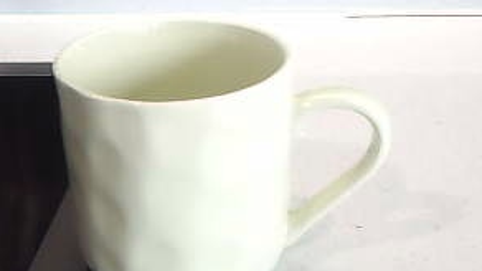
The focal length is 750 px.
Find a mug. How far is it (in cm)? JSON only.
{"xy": [179, 109], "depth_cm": 24.1}
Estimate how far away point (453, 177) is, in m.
0.37
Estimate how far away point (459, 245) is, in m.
0.32
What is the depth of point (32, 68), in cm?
49.8
